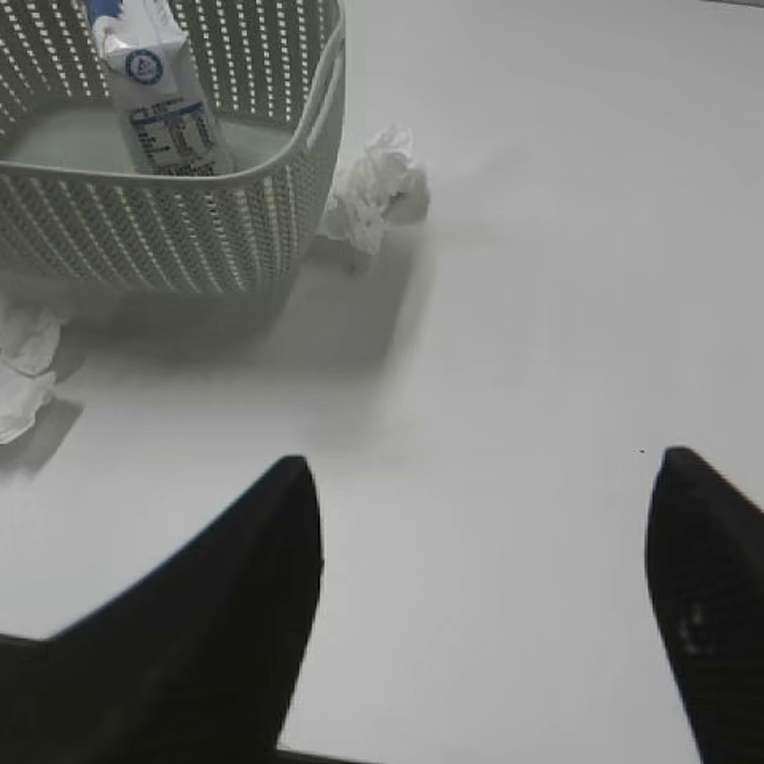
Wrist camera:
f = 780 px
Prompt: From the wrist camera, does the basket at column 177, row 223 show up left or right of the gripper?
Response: Left

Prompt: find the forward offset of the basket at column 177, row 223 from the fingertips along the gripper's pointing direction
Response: 0.206 m

